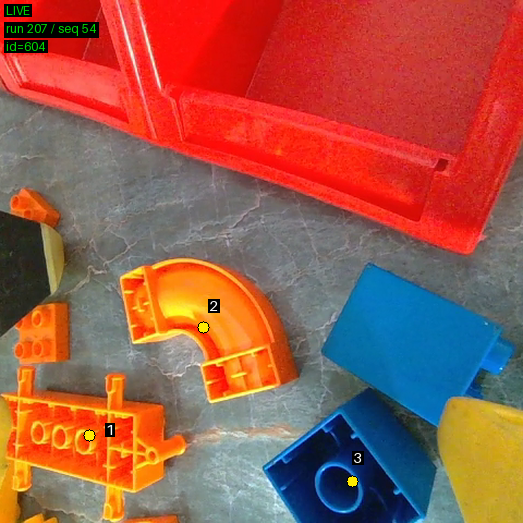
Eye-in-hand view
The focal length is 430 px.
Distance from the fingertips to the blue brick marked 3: 0.055 m.
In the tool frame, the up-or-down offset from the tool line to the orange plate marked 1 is 0.082 m down.
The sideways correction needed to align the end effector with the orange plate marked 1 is 0.061 m to the left.
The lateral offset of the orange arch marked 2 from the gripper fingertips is 0.009 m to the left.
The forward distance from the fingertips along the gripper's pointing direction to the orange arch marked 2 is 0.079 m.
